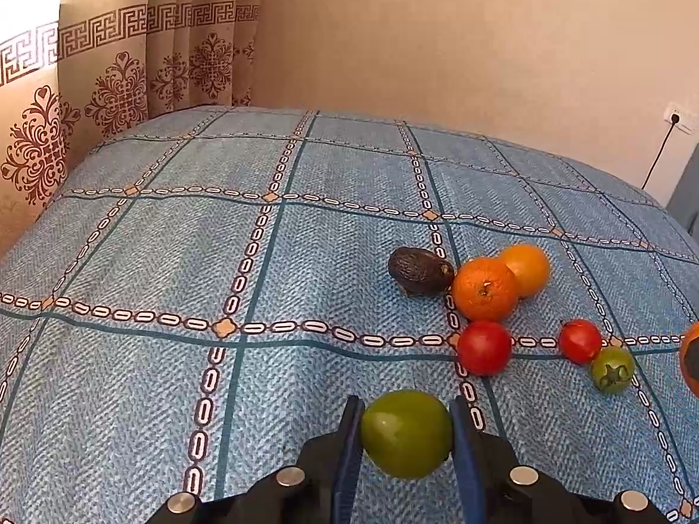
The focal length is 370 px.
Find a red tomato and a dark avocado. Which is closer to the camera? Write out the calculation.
Red tomato: at (484, 347), depth ≈ 17.7 cm
Dark avocado: at (419, 270), depth ≈ 20.1 cm
Compare the depths: 17.7 < 20.1
Answer: red tomato
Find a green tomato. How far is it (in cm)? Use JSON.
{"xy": [612, 368], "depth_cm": 18.3}
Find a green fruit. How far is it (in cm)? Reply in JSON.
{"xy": [407, 434], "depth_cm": 10.2}
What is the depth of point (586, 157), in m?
1.14
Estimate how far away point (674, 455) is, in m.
0.17
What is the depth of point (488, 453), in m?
0.09
